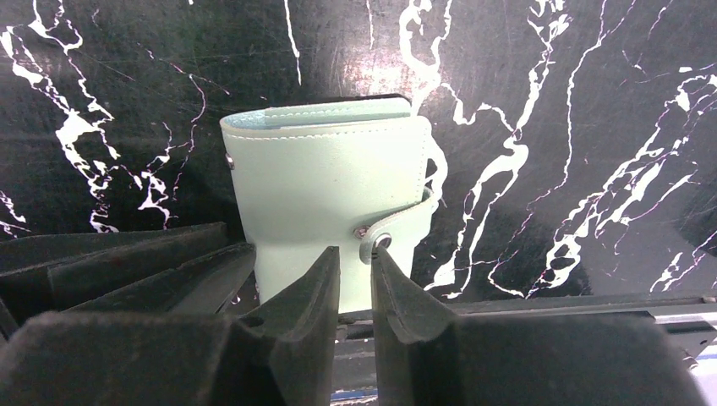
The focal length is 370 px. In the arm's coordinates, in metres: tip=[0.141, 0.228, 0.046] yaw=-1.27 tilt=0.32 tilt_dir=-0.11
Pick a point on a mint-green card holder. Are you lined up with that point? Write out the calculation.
Mint-green card holder: pixel (321, 178)
Spot straight below the gripper: (349, 227)
Gap right in the picture ≈ -0.012 m
Gap up in the picture ≈ 0.027 m
Picture right, in the arm's axes = (cos(yaw), sin(yaw)) = (cos(-1.27), sin(-1.27)) = (0.296, -0.955)
Picture up, in the arm's axes = (-sin(yaw), cos(yaw)) = (0.955, 0.296)
Move = gap right × picture right + gap up × picture up = -0.012 × (0.296, -0.955) + 0.027 × (0.955, 0.296) = (0.022, 0.019) m
New position = tip + move = (0.141, 0.228) + (0.022, 0.019) = (0.163, 0.247) m
Distance to move = √(0.022² + 0.019²) = 0.029 m
Lined up (within 0.02 m)? 0.029 ≥ 0.02, so no
